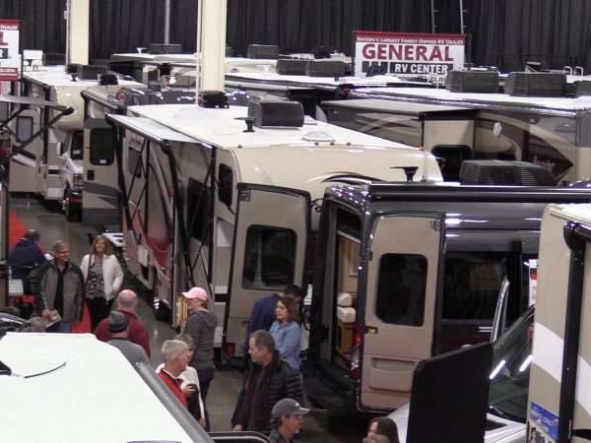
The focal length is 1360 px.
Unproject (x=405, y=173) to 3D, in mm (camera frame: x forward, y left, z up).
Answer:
(12438, -1002, 436)

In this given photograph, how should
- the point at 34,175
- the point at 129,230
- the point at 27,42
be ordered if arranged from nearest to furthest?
the point at 129,230, the point at 34,175, the point at 27,42

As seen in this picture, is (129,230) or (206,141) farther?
(129,230)

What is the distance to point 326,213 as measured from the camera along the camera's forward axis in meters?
11.4

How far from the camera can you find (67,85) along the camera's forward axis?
74.5 ft

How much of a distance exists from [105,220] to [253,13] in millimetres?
21786

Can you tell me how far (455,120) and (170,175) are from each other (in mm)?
3879

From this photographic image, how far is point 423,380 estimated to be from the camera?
5.23m

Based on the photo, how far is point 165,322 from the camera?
50.4ft

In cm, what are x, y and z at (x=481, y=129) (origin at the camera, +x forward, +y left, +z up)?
(1700, -232, 115)

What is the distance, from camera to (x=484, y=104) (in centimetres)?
1703

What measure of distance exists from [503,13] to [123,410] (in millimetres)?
37316

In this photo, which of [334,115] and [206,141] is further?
[334,115]

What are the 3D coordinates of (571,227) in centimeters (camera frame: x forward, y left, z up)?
(512, -104, -2)

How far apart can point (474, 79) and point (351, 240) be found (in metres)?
8.52

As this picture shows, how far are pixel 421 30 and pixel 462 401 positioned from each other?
1522 inches

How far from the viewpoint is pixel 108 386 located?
321cm

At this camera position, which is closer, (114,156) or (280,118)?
(280,118)

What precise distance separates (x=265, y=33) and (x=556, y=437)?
122 feet

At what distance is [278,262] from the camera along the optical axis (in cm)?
1251

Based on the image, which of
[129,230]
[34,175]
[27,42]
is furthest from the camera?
[27,42]

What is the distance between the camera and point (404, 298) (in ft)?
34.4

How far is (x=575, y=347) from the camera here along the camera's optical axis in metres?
5.09
